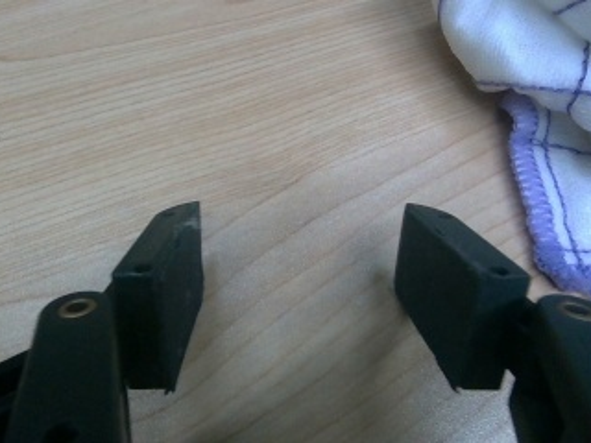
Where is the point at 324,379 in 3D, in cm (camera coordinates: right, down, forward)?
(0.7, 3.8, 9.7)

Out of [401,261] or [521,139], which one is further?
[521,139]

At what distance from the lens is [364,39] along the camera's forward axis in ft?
0.517

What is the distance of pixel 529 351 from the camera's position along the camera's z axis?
0.217 feet

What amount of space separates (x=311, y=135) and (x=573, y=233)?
0.268 ft

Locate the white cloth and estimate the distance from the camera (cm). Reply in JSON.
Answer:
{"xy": [573, 119], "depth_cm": 13.1}

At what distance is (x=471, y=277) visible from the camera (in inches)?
2.73

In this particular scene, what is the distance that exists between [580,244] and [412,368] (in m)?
0.062

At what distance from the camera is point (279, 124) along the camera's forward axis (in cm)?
13.4

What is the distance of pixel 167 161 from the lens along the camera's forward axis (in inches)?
4.89

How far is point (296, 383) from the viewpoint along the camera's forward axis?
3.78 inches

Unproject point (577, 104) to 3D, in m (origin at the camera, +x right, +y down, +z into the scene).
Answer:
(0.079, -0.033, 0.119)

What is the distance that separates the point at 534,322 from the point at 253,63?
122 mm

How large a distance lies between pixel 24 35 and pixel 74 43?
0.068ft

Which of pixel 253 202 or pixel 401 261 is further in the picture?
pixel 253 202

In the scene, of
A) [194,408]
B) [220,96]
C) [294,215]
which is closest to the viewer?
[194,408]

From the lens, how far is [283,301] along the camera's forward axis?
105 millimetres

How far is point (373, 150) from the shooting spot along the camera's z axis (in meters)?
0.131
